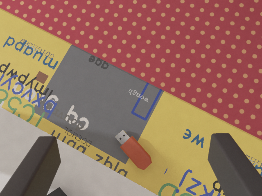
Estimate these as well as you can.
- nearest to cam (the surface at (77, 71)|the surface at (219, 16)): The surface at (77, 71)
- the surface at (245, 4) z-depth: 90.0 cm
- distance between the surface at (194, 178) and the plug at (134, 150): 7.2 cm
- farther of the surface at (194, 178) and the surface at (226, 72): The surface at (226, 72)
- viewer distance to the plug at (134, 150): 23.3 cm
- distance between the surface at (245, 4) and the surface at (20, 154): 100.4 cm
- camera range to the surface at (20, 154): 24.8 cm
